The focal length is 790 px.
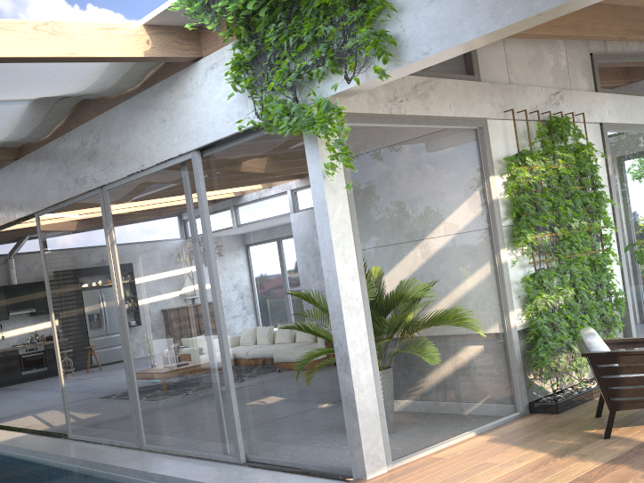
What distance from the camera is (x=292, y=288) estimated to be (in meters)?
6.16

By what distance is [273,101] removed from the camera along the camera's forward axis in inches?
228

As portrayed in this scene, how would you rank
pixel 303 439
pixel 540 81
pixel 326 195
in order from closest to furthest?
1. pixel 326 195
2. pixel 303 439
3. pixel 540 81

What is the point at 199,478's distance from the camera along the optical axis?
21.3 ft

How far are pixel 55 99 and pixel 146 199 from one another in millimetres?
1623

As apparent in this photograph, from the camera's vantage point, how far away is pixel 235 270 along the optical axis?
673 cm

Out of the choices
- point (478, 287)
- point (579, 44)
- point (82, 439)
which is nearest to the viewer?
point (478, 287)

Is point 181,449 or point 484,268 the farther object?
point 181,449

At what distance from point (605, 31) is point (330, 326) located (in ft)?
13.4

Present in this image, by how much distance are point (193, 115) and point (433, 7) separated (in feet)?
9.02

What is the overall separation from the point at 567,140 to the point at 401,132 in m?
2.15

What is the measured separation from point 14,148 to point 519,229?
20.7 ft

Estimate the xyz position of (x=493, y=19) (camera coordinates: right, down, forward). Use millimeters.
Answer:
(959, -1243, 4417)

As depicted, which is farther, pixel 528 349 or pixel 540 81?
pixel 540 81

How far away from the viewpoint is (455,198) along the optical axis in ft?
21.8

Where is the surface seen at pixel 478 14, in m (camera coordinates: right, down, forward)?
(0.89, -1.29, 4.49)

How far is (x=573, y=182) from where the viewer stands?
7368 mm

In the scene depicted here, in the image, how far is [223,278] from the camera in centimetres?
688

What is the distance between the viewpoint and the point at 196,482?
6.45 meters

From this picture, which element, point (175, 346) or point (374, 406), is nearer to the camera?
point (374, 406)

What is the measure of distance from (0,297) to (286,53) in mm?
15135

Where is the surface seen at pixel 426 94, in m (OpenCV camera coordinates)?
(0.86, -1.20, 6.46)

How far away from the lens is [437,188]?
650 centimetres
